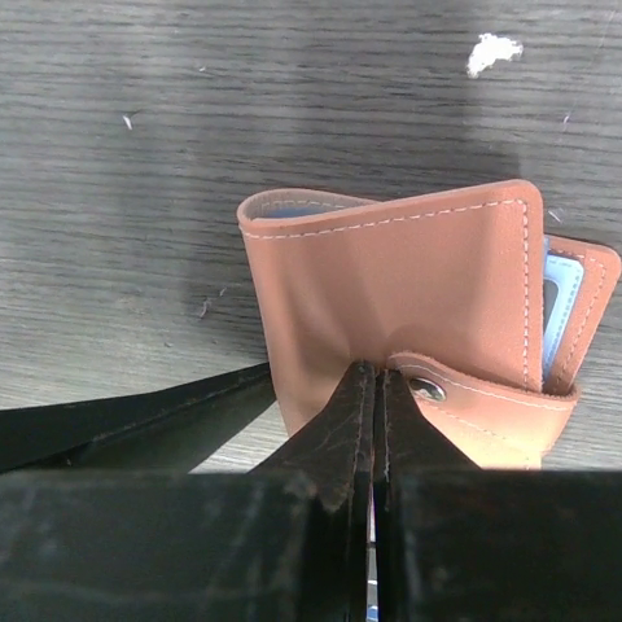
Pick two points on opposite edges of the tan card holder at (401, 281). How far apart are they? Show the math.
Physical span ≈ 7.9 cm
Edge pixels: (264, 334), (599, 321)
Span in pixels = √((599 - 264)² + (334 - 321)²) = 335 px
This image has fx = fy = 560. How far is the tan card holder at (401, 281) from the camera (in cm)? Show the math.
Depth = focal length × physical span / span in pixels = 560 × 7.9 / 335 = 13.2 cm
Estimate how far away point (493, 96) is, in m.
0.100
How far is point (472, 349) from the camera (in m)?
0.131
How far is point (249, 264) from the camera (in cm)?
13.5
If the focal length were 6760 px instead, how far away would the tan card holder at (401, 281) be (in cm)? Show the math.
Depth = focal length × physical span / span in pixels = 6760 × 7.9 / 335 = 159.4 cm
